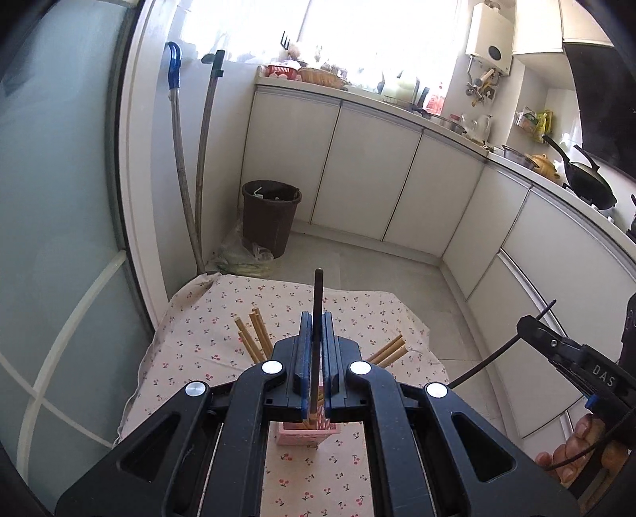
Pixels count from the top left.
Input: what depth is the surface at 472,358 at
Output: about 84.8 centimetres
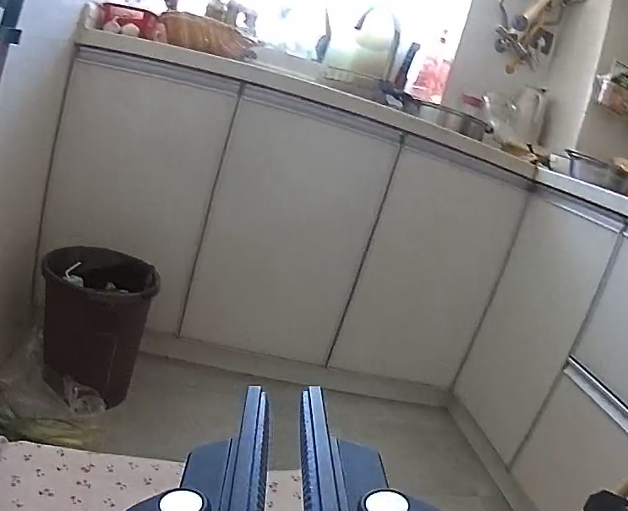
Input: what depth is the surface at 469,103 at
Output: about 172.3 centimetres
